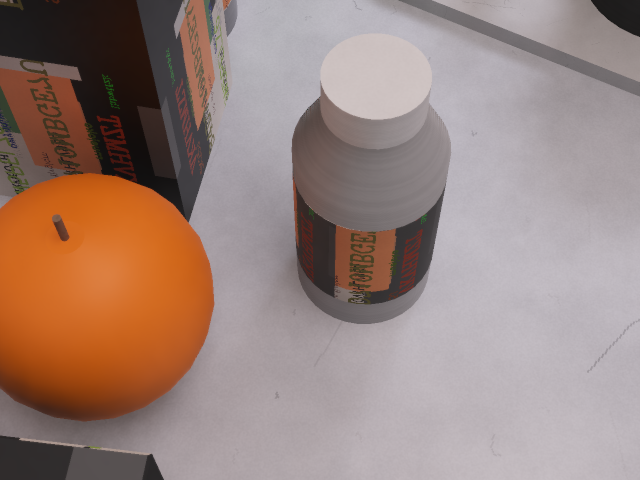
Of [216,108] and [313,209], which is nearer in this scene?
[313,209]

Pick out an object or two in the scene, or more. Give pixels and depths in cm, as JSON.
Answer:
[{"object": "bottle", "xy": [369, 180], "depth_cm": 27.2}]

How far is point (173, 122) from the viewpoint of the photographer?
1.037ft

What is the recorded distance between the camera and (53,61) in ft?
0.951

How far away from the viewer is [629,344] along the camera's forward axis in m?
0.334

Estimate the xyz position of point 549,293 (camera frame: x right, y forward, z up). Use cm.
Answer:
(8.1, 34.4, -1.9)

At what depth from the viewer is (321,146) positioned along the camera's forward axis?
0.900 feet

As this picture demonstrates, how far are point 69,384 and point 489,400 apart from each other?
13.6cm

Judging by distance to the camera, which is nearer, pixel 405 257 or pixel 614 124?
pixel 405 257

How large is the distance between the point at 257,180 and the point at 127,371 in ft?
0.376

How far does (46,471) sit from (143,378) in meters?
0.052

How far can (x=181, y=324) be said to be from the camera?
284mm

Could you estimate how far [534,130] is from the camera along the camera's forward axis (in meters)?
0.381

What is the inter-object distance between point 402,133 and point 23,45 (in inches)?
4.52

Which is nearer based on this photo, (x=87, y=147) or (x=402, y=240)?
(x=402, y=240)

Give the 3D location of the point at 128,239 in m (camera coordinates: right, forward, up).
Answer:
(-0.054, 0.277, 0.000)

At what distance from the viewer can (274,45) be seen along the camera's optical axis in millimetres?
404

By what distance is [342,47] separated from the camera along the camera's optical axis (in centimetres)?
26.7
